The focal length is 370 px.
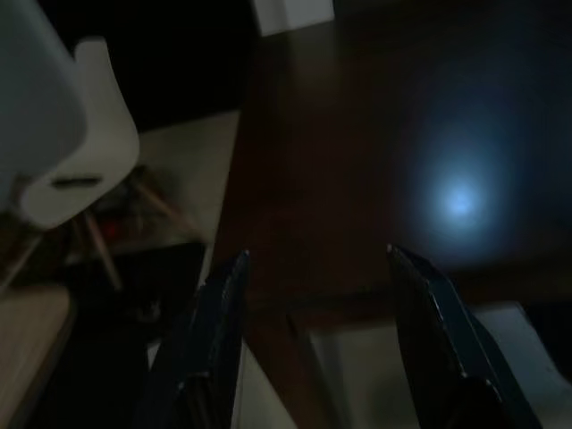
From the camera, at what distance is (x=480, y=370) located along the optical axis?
0.216 ft

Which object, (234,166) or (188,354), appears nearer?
(188,354)

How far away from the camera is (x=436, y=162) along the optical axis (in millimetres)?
322

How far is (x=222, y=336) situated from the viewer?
7.5 cm

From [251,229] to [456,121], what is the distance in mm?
228

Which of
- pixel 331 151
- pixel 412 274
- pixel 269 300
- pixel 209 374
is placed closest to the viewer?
pixel 209 374

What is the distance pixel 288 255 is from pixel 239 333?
0.195 m

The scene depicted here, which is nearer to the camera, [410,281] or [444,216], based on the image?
[410,281]

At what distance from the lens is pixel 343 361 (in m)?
0.863

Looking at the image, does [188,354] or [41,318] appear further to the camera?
[41,318]

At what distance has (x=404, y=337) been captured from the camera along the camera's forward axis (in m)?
0.096

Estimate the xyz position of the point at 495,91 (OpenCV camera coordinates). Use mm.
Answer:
(217, -128, 375)

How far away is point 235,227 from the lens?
32.9cm

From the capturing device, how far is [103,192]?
3.217ft

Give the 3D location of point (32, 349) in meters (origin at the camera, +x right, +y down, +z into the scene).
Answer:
(-0.177, 0.094, 0.246)

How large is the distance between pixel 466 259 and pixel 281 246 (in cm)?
13.9

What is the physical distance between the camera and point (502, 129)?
0.330 meters

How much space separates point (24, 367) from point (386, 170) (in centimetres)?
31.5

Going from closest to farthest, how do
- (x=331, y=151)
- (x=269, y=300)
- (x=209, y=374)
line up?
(x=209, y=374) < (x=269, y=300) < (x=331, y=151)

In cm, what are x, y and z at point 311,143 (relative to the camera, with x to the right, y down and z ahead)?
(2.5, -7.6, 39.3)

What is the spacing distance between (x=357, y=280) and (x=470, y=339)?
0.189 meters

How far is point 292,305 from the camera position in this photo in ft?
0.858

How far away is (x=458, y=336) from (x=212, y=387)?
4.9 centimetres
